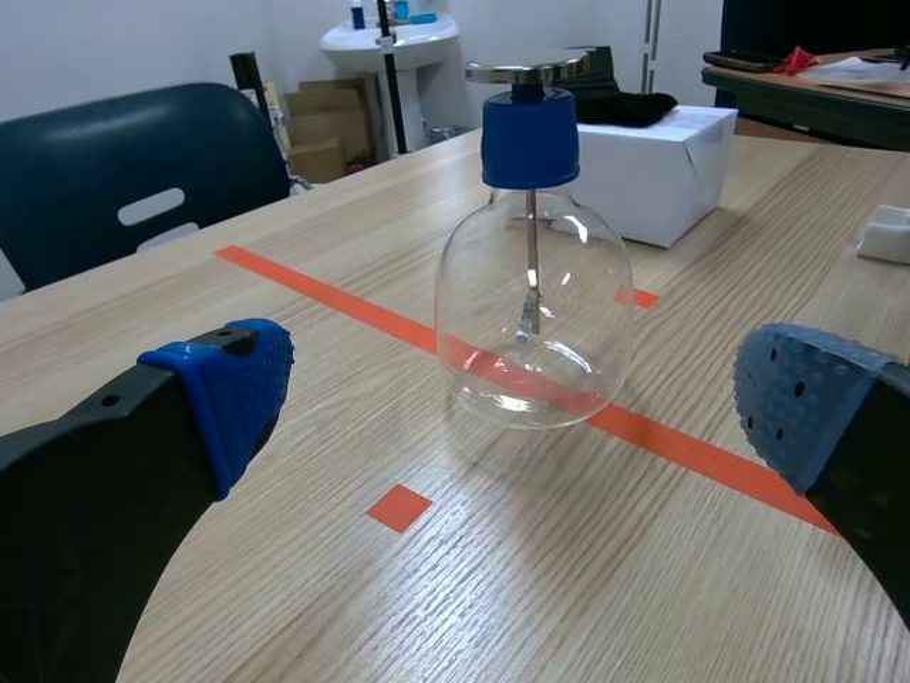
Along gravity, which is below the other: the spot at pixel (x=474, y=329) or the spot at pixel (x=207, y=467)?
The spot at pixel (x=474, y=329).
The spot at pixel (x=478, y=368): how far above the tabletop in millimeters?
About 42 millimeters.
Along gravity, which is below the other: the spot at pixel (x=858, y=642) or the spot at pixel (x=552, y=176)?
The spot at pixel (x=858, y=642).
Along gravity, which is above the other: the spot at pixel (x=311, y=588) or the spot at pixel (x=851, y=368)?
The spot at pixel (x=851, y=368).
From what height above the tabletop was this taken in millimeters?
About 177 millimeters.
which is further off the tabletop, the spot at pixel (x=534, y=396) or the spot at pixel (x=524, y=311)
The spot at pixel (x=524, y=311).
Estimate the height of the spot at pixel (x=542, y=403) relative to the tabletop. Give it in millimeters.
About 27 millimeters.
